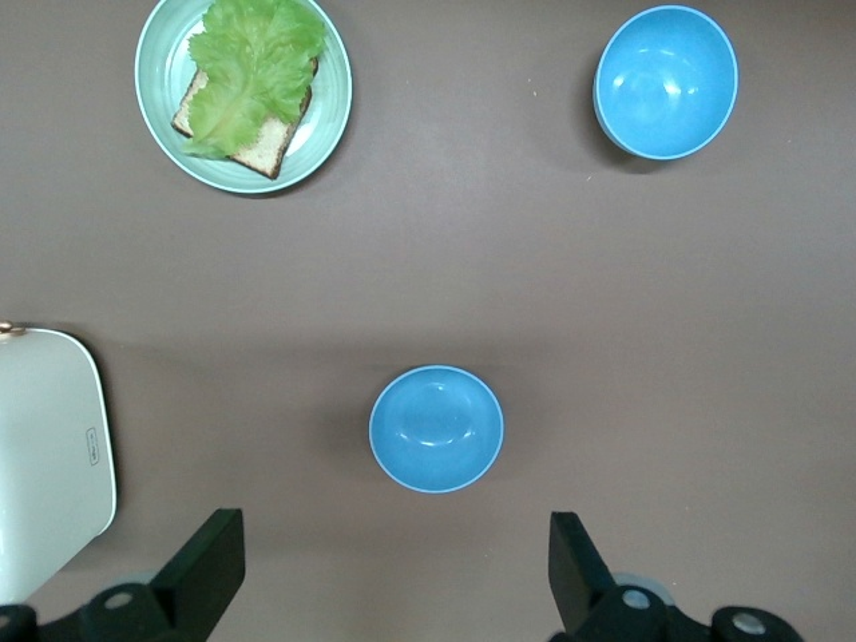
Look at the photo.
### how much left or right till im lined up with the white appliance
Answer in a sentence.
Relative to the jaws, the side-to-side position of the white appliance is 32.6 cm left.

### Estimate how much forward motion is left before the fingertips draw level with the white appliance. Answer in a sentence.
Looking down the gripper's axis, the fingertips are behind the white appliance by 28.9 cm.

